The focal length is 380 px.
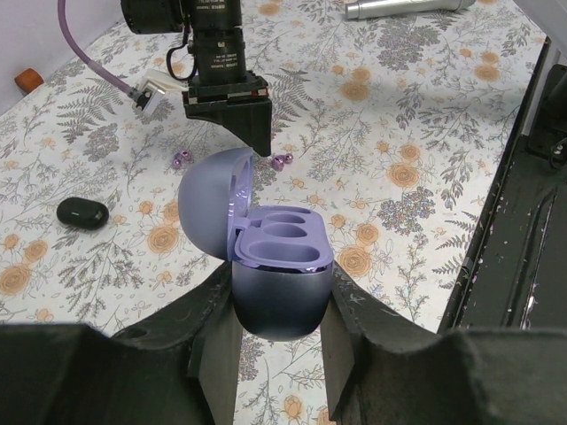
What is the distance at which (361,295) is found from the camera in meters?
0.101

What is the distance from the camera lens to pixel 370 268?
17.67 inches

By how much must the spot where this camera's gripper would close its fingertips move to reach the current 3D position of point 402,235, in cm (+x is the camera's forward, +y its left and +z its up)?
(32.0, -14.8, -0.9)

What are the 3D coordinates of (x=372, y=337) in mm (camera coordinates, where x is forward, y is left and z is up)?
(70, -16, -23)

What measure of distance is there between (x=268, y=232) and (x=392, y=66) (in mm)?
597

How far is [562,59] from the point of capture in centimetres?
62.3

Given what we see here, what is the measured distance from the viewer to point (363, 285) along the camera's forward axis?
43.9cm

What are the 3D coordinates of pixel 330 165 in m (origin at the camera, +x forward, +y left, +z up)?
(0.529, -0.066, 0.065)

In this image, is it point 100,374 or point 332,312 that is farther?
point 332,312

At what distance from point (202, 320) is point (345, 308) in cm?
3.4

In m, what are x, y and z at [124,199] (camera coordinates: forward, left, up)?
(0.512, 0.213, 0.017)

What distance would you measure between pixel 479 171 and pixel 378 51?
276mm

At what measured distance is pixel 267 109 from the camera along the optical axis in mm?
458

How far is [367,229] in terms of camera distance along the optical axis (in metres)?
0.476

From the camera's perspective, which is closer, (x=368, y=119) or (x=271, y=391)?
(x=271, y=391)

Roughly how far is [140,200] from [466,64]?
556mm

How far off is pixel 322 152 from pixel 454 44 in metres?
0.333

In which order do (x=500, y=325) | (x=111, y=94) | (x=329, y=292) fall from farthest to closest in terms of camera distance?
(x=111, y=94), (x=500, y=325), (x=329, y=292)

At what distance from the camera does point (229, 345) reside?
108mm

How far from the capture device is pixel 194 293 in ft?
0.333

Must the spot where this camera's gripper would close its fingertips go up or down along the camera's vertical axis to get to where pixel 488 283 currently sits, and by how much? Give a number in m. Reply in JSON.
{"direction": "down", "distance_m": 0.062}

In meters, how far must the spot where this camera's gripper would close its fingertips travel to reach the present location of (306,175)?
0.379

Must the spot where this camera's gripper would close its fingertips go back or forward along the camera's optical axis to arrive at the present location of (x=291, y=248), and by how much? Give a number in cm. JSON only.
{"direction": "back", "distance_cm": 4.7}

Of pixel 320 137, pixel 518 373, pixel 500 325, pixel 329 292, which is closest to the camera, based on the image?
pixel 518 373

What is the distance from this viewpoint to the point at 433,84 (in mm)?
603

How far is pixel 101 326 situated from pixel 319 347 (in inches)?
9.61

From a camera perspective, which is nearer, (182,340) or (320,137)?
(182,340)
